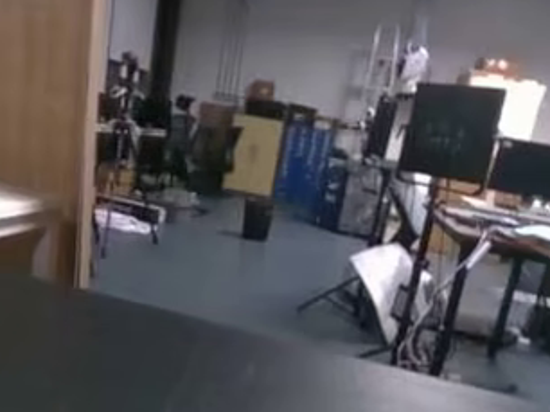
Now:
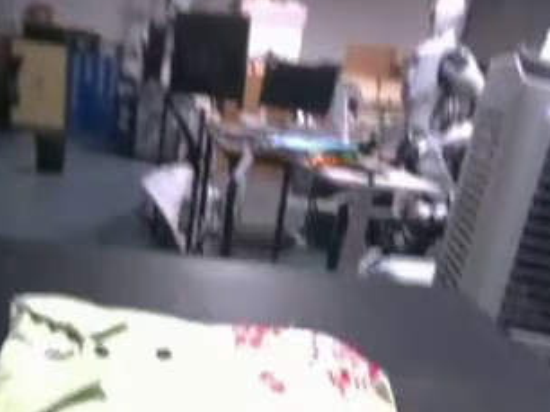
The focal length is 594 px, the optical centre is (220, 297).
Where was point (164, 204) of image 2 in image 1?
[371, 283]
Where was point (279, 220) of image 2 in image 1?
[502, 314]
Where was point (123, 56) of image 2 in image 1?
[337, 131]
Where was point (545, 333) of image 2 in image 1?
out of view
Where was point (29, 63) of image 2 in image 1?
[247, 135]
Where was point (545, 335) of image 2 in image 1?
out of view
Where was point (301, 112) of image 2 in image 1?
[537, 197]
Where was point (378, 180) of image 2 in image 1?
out of view
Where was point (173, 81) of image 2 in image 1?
[403, 157]
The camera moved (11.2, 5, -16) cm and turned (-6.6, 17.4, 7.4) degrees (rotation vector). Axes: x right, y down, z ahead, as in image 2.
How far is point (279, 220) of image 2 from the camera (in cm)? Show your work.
Same point in image 1: (502, 314)
Lens distortion: small
Without the rotation = (502, 314) rotated by (6.6, -17.4, -7.4) degrees = (300, 224)
Parallax in x = 300 - 279 = 21 px
Pixels from centre = 300 - 220 = 80 px
Depth = (focal length · move right - pixels from centre · move ahead) / parallax = (594 · 11.2 - 80 · (-16)) / 21 = (6652.8 - (-1280)) / 21 = 7932.8 / 21 = 377.8 cm
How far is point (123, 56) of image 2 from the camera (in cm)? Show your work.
Same point in image 1: (337, 131)
Lens distortion: small
Without the rotation = (337, 131) rotated by (6.6, -17.4, -7.4) degrees = (129, 53)
Parallax in x = 129 - 123 = 6 px, too small to triangulate
Depth ≈ 744.6 cm
